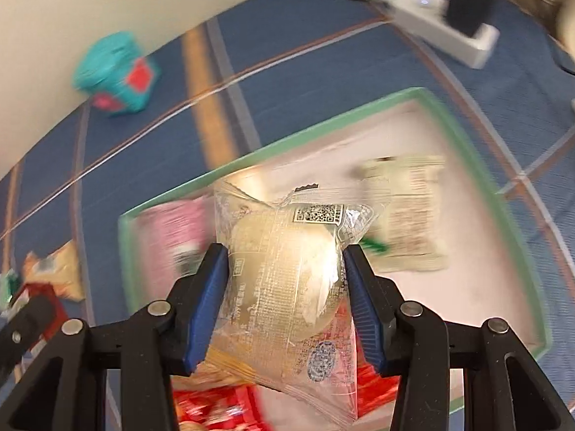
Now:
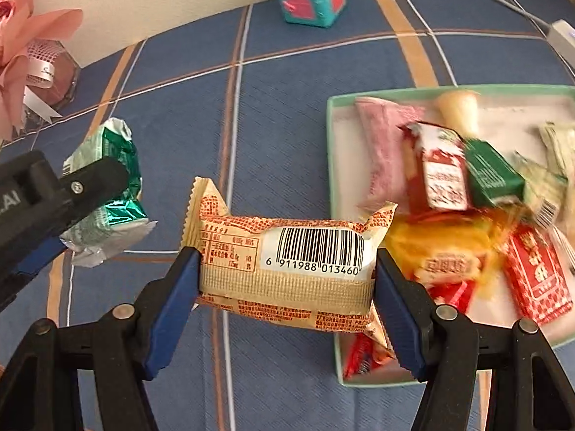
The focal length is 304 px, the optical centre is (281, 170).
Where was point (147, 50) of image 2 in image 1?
[26, 169]
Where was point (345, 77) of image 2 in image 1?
[150, 172]
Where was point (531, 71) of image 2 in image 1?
[362, 79]
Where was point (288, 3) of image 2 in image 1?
[101, 101]
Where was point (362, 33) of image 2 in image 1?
[166, 110]
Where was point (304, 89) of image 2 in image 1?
[121, 195]
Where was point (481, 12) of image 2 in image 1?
[301, 21]
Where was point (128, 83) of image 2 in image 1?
[18, 207]
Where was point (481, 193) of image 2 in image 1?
hidden
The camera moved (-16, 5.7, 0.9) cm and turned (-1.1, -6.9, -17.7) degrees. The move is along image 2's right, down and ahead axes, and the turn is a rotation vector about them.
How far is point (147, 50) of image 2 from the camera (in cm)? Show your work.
In image 1: (26, 169)
Lens distortion: too large to triangulate
Depth by eye ≈ 44.1 cm
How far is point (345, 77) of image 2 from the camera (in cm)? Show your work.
In image 1: (150, 172)
Lens distortion: too large to triangulate
Depth by eye ≈ 30.1 cm
